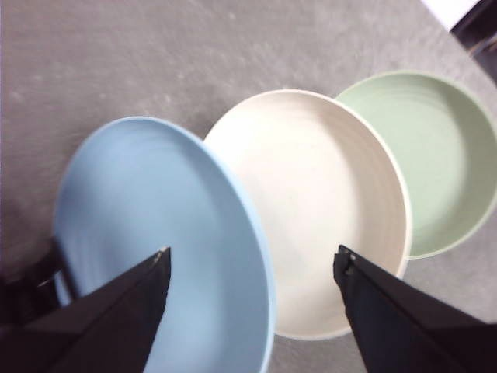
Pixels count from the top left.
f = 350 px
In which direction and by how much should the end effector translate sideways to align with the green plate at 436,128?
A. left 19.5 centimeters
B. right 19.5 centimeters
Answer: B
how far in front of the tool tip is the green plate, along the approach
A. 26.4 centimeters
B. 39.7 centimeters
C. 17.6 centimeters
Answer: A
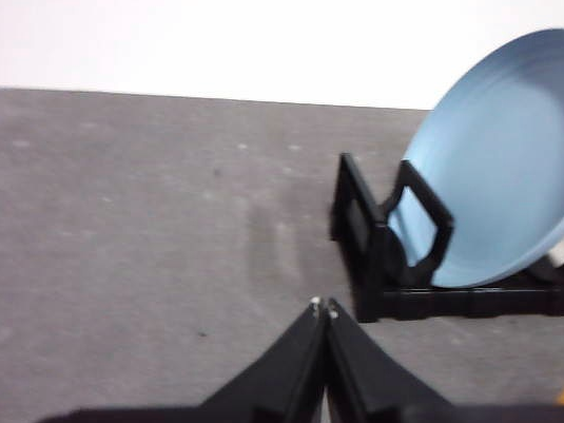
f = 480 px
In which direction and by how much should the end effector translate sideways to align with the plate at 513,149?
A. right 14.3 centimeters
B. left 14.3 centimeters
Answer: A
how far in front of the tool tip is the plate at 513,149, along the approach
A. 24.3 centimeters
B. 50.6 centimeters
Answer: A
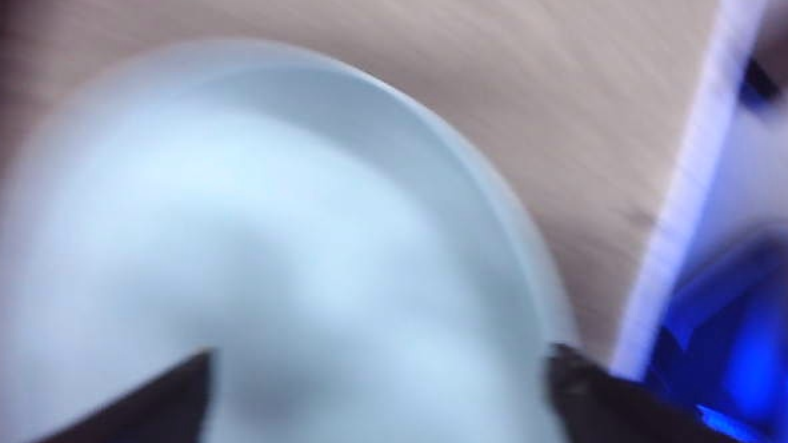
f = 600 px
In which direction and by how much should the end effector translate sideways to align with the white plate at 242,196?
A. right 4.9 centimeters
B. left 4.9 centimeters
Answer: B
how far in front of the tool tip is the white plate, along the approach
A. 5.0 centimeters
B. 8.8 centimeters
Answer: B
